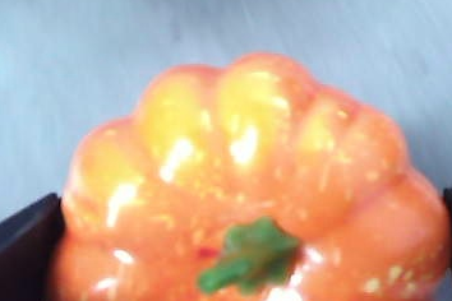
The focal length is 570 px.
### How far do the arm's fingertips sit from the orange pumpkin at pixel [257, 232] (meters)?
0.027 meters

